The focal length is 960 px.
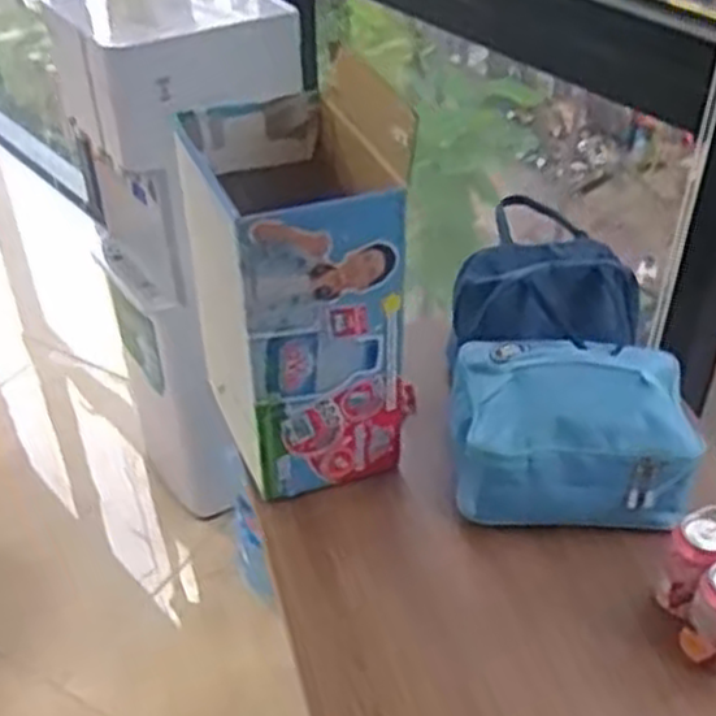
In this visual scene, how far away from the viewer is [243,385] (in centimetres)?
117.1

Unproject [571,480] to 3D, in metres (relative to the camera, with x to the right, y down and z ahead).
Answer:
(0.236, 0.137, 1.043)

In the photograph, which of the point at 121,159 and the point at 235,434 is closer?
the point at 235,434

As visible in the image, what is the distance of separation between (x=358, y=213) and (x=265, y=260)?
0.325ft

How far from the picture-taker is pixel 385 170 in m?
1.159

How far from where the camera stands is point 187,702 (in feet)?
5.721

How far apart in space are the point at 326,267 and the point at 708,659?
550 millimetres

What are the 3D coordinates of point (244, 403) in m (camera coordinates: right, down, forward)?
(-0.136, 0.059, 1.175)

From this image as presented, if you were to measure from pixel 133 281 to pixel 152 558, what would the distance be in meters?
0.569

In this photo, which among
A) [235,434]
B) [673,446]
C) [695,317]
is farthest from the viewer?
[695,317]

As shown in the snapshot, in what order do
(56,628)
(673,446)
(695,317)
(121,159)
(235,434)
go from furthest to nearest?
(56,628)
(121,159)
(695,317)
(235,434)
(673,446)

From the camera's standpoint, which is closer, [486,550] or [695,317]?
[486,550]

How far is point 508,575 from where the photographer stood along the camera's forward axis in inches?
40.33

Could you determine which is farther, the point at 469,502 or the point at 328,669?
the point at 469,502

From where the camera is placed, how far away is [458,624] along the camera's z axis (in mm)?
976

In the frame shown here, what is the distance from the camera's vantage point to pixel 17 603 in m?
1.976

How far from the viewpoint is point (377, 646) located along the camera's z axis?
96.2 cm

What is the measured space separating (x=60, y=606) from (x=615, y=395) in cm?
136.7

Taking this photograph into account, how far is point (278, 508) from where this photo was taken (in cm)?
110.1

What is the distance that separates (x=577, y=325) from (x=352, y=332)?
34.9cm

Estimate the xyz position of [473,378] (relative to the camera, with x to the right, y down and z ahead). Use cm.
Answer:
(13.5, 2.7, 111.2)

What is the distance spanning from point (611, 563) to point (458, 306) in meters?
0.369

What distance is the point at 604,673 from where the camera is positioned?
3.035 ft
